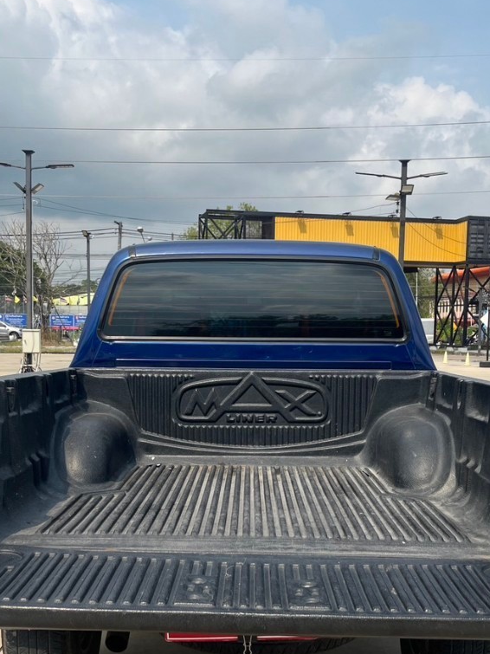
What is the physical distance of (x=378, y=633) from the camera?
7.23ft

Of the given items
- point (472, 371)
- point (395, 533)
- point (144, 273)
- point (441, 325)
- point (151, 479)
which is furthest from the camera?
point (441, 325)

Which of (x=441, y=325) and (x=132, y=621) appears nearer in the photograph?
(x=132, y=621)

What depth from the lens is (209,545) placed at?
9.33 ft

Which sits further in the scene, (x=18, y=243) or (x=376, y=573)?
(x=18, y=243)

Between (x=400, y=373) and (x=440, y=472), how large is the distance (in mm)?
769

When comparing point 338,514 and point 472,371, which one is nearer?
point 338,514

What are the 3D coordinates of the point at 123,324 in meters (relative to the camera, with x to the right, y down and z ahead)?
(-0.68, -0.01, 4.71)

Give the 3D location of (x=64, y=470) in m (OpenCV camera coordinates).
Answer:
(-0.81, 0.64, 3.67)

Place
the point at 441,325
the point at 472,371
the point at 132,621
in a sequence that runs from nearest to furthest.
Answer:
the point at 132,621 → the point at 472,371 → the point at 441,325

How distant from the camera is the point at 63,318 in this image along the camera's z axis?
74.8 meters

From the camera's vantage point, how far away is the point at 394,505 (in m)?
3.41

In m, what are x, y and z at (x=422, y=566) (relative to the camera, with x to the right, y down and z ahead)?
(0.57, 0.78, 2.62)

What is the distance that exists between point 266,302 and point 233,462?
101 cm

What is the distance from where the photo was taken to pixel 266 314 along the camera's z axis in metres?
4.77

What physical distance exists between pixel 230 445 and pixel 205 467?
251 millimetres

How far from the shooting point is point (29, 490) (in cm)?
327

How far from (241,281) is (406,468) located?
159cm

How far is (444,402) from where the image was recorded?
3863 millimetres

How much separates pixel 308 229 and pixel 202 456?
35279mm

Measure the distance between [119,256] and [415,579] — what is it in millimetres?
2936

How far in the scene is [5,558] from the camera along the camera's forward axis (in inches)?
103

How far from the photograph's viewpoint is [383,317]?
4.71m
